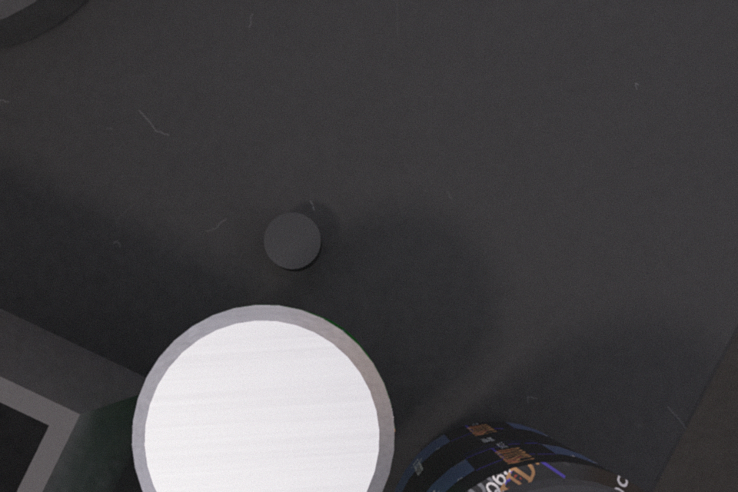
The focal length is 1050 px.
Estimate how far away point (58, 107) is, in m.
0.389
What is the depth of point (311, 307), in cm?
38.5
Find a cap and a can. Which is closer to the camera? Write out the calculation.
Cap: at (293, 241), depth ≈ 36.8 cm
Can: at (264, 408), depth ≈ 26.2 cm
Depths: 26.2 < 36.8
Closer to the camera: can
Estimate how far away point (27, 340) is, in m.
0.340
